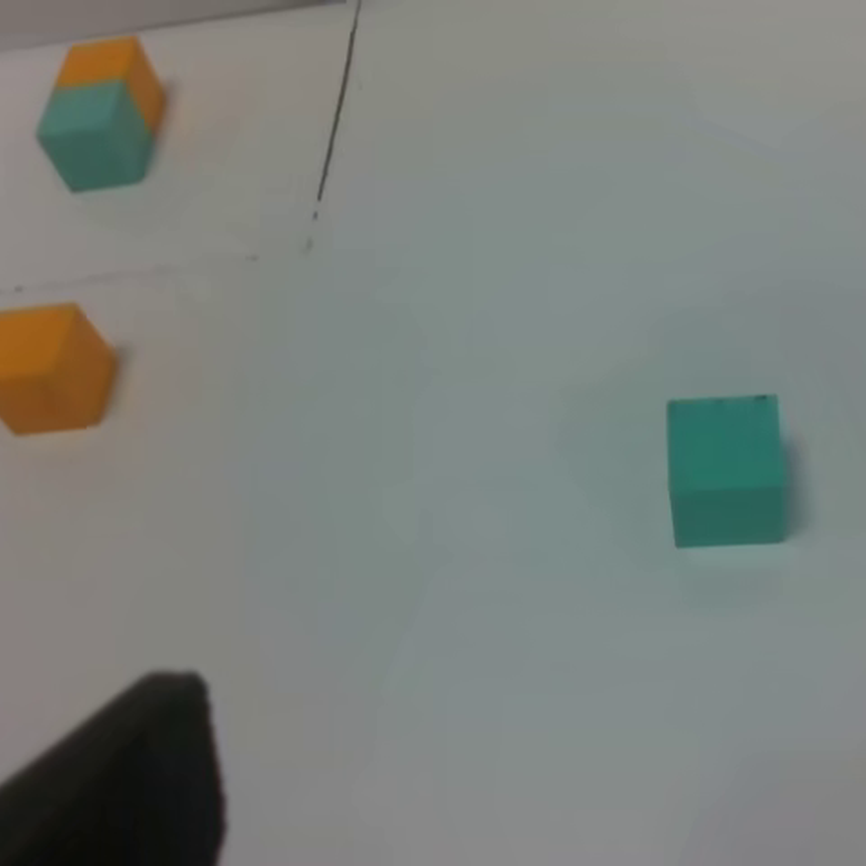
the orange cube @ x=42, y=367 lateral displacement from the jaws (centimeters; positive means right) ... -20.3
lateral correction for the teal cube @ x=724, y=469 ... right
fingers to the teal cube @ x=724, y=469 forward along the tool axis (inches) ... 9.7
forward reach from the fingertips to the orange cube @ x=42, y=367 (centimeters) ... 34.1
